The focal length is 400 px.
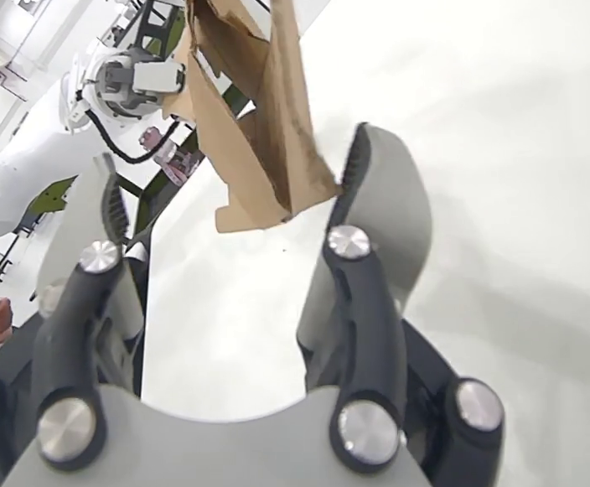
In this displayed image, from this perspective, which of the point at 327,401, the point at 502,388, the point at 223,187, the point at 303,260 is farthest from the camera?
the point at 223,187

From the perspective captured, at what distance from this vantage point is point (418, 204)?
0.096 meters

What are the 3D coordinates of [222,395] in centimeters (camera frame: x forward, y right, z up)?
(38.1, -6.5, -13.2)

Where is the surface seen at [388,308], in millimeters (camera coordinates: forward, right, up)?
(81, 17, -12)

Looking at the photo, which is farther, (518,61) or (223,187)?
(223,187)

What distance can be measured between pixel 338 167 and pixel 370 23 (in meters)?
0.219

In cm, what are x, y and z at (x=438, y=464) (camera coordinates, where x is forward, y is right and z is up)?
(7.4, 2.3, -3.5)

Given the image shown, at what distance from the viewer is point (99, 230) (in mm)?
90

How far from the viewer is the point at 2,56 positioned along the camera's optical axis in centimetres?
459.0

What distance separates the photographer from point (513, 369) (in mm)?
218

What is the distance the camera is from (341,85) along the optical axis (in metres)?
0.448

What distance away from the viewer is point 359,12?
0.498m

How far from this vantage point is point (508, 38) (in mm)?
298

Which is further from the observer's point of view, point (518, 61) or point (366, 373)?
point (518, 61)

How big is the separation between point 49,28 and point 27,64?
0.569m

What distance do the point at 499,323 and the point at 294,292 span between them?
17.2 centimetres

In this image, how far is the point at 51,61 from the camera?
454.0cm

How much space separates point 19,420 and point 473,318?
22.6 centimetres

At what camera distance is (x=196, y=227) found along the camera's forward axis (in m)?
0.576

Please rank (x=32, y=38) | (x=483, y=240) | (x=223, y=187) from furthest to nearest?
1. (x=32, y=38)
2. (x=223, y=187)
3. (x=483, y=240)

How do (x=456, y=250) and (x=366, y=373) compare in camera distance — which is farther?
(x=456, y=250)

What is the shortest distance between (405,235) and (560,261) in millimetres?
169

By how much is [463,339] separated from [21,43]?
620.8 cm
